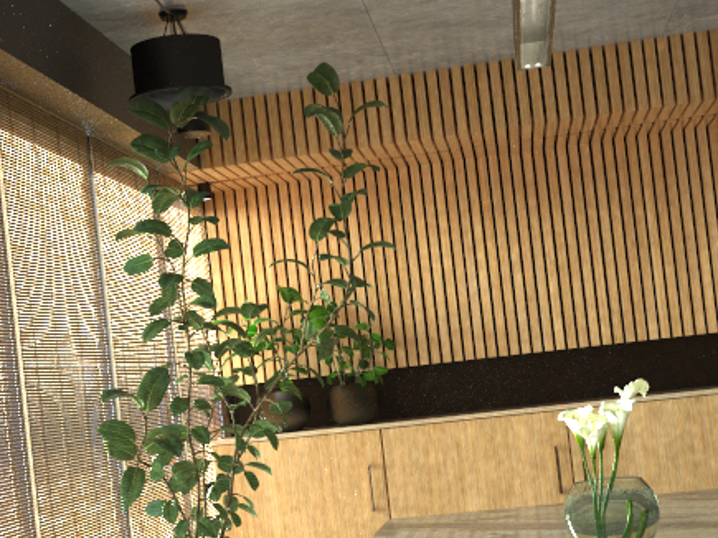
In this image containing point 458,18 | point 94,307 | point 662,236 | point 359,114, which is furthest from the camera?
point 662,236

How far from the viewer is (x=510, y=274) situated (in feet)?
35.0

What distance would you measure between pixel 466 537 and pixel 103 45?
3413mm

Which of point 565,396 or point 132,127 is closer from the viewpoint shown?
point 132,127

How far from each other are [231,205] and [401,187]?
4.09 feet

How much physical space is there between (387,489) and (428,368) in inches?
45.2

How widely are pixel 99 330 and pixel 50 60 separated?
167 cm

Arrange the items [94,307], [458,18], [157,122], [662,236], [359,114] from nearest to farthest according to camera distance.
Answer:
1. [157,122]
2. [94,307]
3. [458,18]
4. [359,114]
5. [662,236]

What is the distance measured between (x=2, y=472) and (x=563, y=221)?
5.62 metres

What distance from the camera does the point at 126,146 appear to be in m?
8.45

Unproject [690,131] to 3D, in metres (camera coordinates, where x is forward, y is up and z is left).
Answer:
(10.39, 0.95, -2.29)

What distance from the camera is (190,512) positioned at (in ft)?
27.9

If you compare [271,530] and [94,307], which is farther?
[271,530]

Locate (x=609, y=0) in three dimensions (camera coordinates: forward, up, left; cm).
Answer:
(823, 146, -137)

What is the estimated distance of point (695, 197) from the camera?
10348 millimetres

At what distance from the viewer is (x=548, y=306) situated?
10.6 meters

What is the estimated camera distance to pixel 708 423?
965 cm

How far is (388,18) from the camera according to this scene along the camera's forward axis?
8.01m

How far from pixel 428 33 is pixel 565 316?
276 centimetres

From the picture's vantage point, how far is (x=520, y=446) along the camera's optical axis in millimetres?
9768

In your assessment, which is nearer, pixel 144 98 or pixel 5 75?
pixel 5 75

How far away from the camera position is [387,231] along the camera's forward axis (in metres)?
10.6

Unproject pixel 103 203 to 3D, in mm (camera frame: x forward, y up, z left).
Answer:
(8064, 361, 1416)
